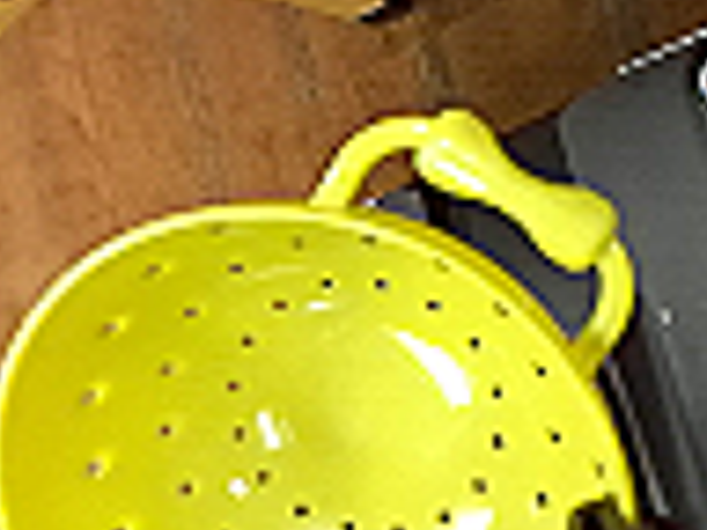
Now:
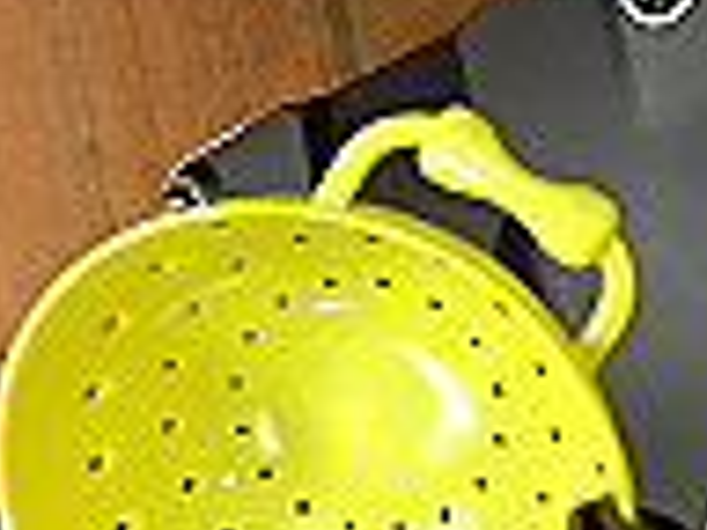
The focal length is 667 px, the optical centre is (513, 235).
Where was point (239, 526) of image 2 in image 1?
moved
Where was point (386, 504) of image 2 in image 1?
moved
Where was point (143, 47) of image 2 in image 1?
[288, 194]
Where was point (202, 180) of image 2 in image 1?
hidden
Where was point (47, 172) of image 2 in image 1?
hidden
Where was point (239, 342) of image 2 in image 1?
moved
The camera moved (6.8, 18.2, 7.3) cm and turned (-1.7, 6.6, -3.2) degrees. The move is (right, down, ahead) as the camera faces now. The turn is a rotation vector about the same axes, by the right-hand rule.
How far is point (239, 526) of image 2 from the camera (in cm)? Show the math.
In image 1: it moved, so can't triangulate
Depth ≈ 14.4 cm
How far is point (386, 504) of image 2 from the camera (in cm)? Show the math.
In image 1: it moved, so can't triangulate
Depth ≈ 15.1 cm
